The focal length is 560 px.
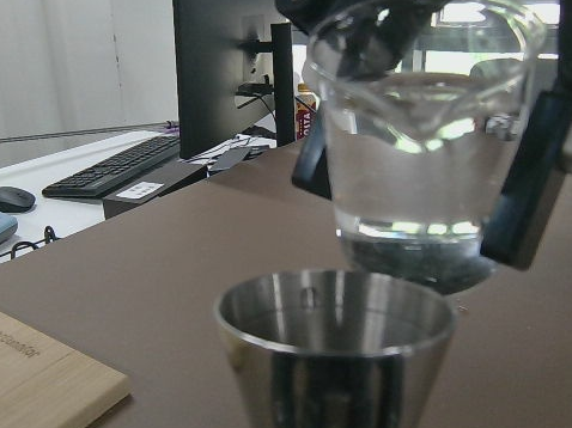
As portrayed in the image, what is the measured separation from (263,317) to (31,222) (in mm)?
1011

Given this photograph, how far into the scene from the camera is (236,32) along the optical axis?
3.362ft

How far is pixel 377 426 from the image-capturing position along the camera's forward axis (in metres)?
0.09

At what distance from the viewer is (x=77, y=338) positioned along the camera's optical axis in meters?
0.51

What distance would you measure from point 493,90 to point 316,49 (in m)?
0.04

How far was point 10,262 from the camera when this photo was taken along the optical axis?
653 mm

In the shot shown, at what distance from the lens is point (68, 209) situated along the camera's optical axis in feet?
3.52

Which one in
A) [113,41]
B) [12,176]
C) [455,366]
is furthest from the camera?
[113,41]

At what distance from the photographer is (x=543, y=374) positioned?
0.46 meters

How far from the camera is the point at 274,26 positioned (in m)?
1.06

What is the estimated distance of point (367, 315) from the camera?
4.43 inches

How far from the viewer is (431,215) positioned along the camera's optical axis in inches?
4.75

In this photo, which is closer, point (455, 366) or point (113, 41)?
point (455, 366)

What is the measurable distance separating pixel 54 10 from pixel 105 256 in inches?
80.72

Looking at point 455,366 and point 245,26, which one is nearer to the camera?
point 455,366

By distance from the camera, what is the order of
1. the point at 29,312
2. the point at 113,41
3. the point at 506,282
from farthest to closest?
the point at 113,41 > the point at 506,282 > the point at 29,312

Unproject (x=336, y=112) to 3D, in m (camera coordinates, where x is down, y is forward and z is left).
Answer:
(-0.023, 0.124, -0.011)

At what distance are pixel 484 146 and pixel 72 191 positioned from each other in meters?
1.11

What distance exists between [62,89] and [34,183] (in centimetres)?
139.6

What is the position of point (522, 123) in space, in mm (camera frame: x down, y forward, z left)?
(-18, 113, -48)

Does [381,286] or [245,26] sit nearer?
[381,286]

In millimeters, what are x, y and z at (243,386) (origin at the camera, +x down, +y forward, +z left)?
(30, 97, 7)
